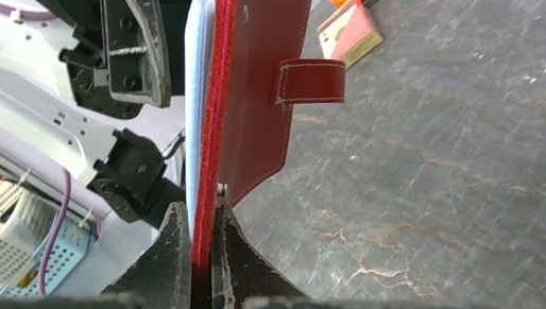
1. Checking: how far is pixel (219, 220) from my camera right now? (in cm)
12.1 centimetres
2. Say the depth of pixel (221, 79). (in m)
0.091 metres
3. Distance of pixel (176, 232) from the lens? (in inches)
4.4 inches
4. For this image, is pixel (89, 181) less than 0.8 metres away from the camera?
Yes
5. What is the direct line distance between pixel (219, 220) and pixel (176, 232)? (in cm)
1.4 centimetres
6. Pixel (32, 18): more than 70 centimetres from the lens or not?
No
